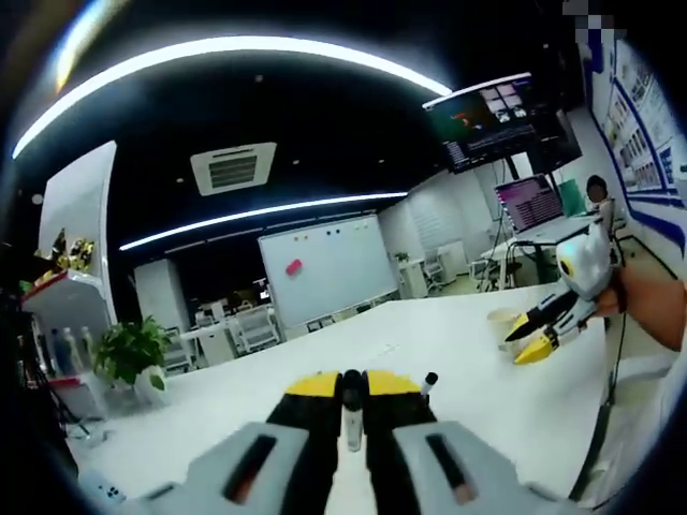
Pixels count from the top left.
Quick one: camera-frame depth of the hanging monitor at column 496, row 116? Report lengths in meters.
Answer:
approx. 0.66 m
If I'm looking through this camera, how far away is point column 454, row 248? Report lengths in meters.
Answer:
approx. 4.59 m
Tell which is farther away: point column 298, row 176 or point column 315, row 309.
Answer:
point column 298, row 176
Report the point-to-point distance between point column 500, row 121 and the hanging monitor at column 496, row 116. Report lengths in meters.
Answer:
approx. 0.03 m
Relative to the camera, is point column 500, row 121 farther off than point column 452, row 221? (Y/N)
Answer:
N
